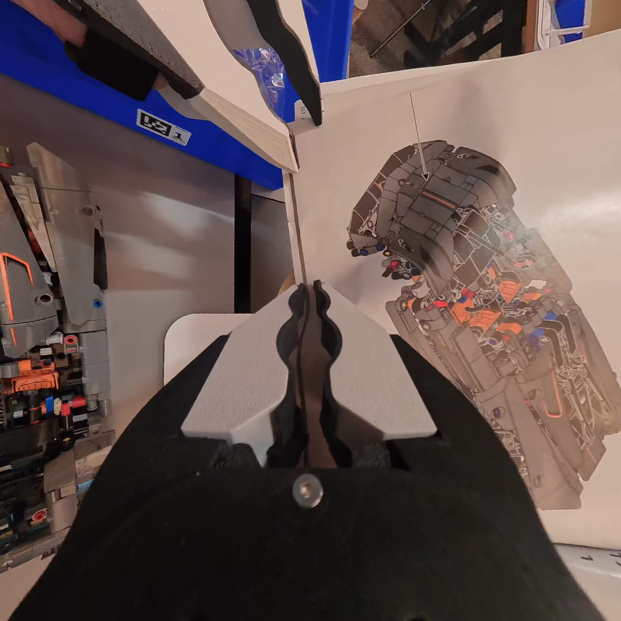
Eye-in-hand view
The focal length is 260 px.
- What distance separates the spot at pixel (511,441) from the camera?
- 5.0 inches
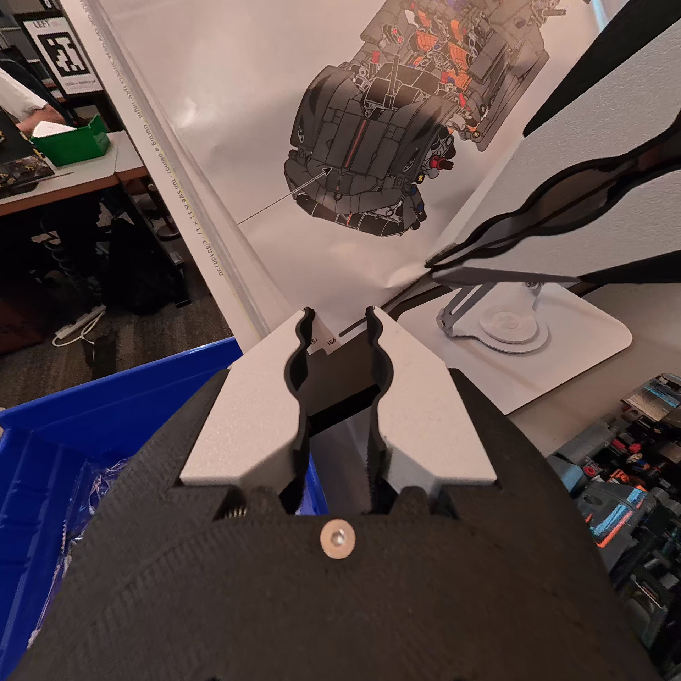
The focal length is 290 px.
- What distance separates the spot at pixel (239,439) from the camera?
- 2.8 inches
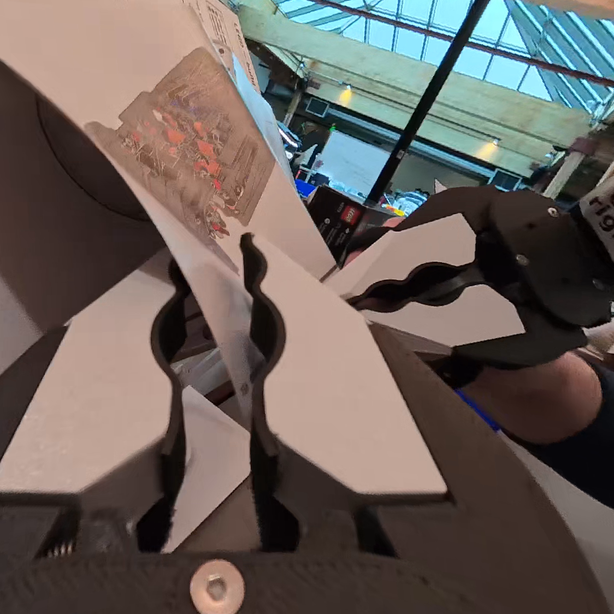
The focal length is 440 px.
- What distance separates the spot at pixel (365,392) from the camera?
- 3.3 inches
